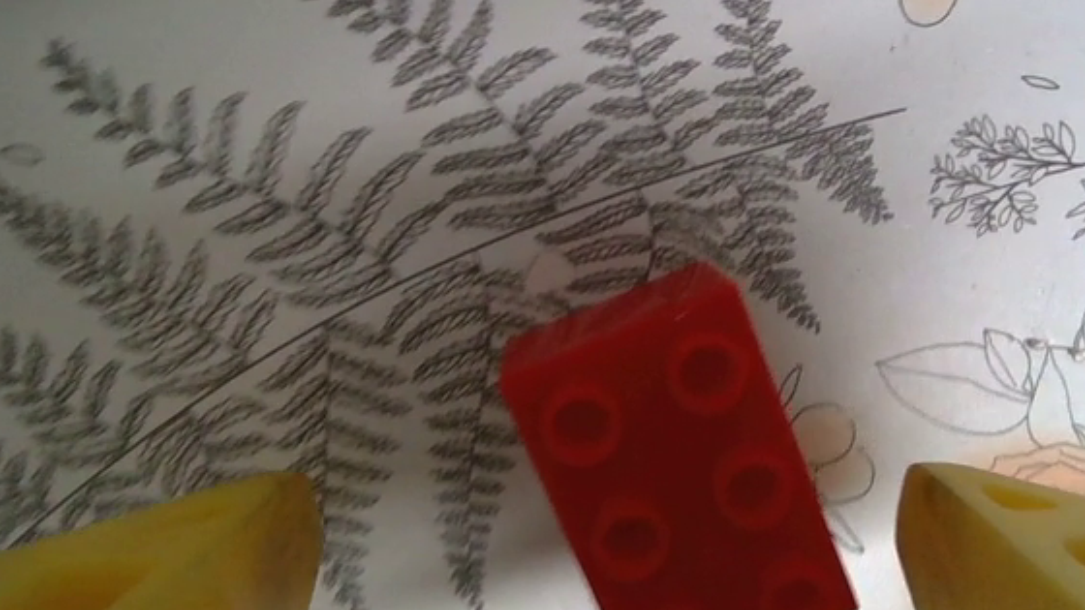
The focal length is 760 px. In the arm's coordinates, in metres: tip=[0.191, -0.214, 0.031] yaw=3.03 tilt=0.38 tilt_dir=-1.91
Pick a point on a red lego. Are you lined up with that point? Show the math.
Red lego: at (675, 487)
Spot straight below the gripper: (608, 501)
Offset right in the image ~ 0.008 m
Offset up in the image ~ 0.002 m
Image right, in the arm's axes = (cos(yaw), sin(yaw)) = (cos(3.03), sin(3.03)) = (-0.994, 0.111)
Image up, in the arm's axes = (-sin(yaw), cos(yaw)) = (-0.111, -0.994)
Move = offset right * image right + offset up * image up = 0.008 * (-0.994, 0.111) + 0.002 * (-0.111, -0.994) = (-0.008, -0.001) m
New position = tip + move = (0.191, -0.214) + (-0.008, -0.001) = (0.183, -0.215) m
Distance to move = sqrt((-0.008)**2 + (-0.001)**2) = 0.008 m
Lined up (within 0.02 m)? 0.008 < 0.02, so yes
